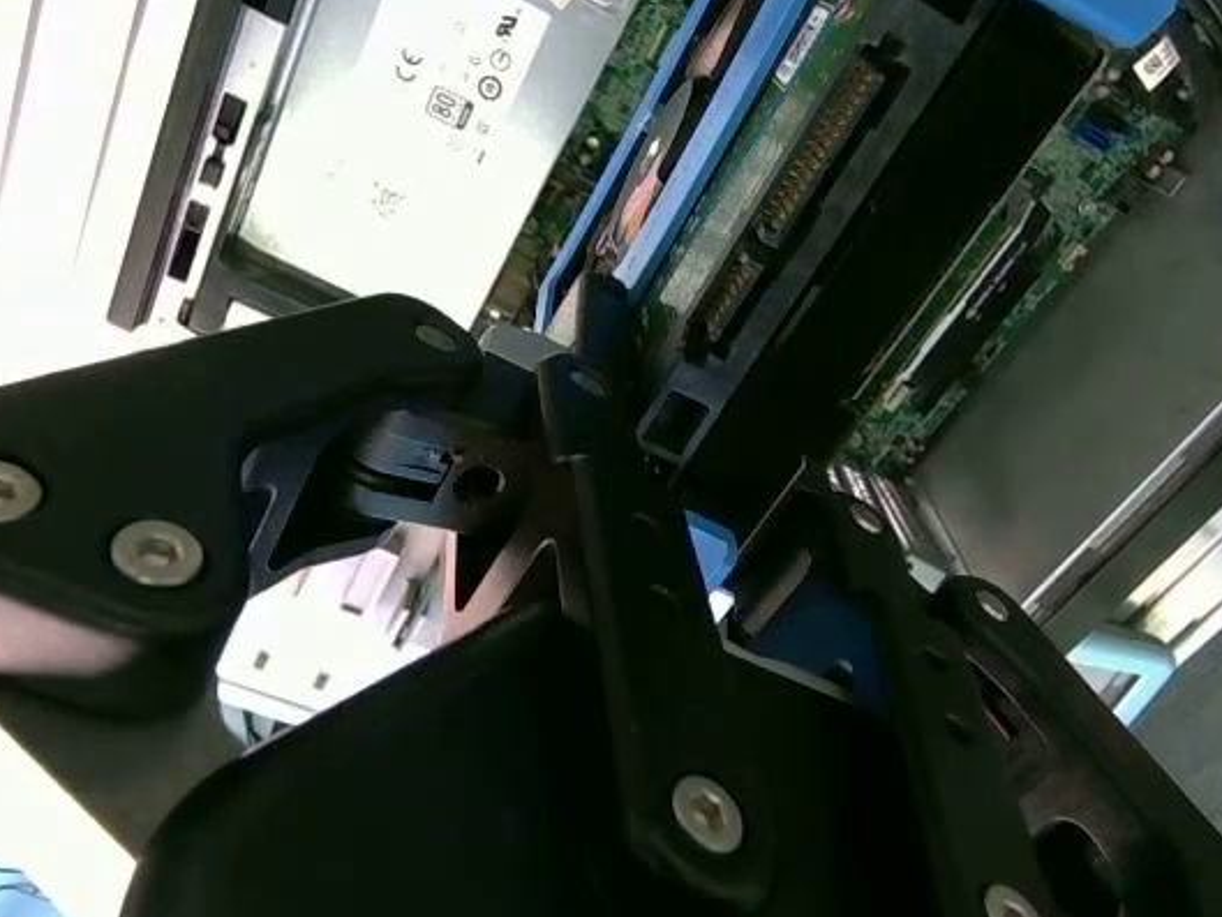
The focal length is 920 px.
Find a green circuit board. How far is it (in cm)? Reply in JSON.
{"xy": [1107, 153], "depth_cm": 40.5}
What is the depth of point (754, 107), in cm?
14.9
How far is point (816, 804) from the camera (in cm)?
7.9
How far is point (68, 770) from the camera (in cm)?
6.2
